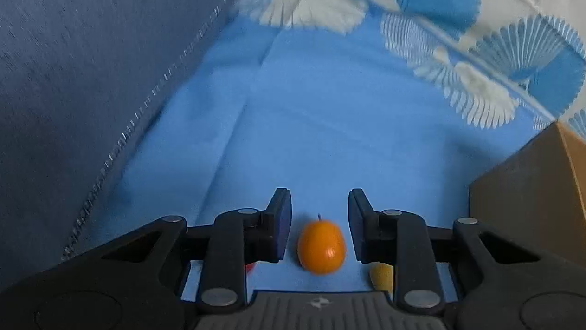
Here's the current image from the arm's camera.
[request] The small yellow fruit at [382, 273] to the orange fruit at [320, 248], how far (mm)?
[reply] Roughly 61 mm.
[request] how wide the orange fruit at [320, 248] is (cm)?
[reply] Roughly 3.6 cm.
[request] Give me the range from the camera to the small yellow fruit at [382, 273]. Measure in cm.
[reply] Roughly 25.1 cm.
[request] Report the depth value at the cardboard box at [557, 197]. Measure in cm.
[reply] Roughly 25.0 cm.
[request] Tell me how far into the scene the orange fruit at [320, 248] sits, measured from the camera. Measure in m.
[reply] Roughly 0.231 m.
